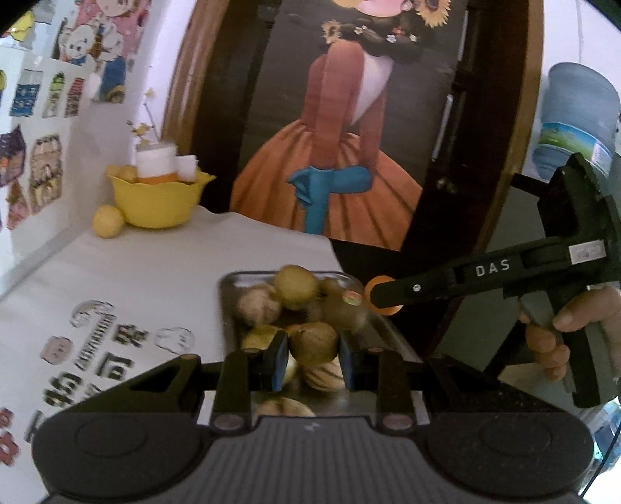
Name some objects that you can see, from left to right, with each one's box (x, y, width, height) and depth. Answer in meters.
1. yellow round fruit: [92, 205, 33, 33], 0.384 m
2. yellow round fruit: [106, 164, 17, 14], 0.433 m
3. yellow bowl: [109, 171, 107, 58], 0.445 m
4. yellow round fruit: [116, 165, 22, 18], 0.437 m
5. white plastic container: [136, 143, 42, 40], 0.427 m
6. white plastic container: [175, 155, 23, 28], 0.509 m
7. dark wooden door: [192, 0, 351, 355], 0.846 m
8. metal tray: [219, 271, 201, 145], 0.349 m
9. yellow round fruit: [241, 324, 39, 26], 0.236 m

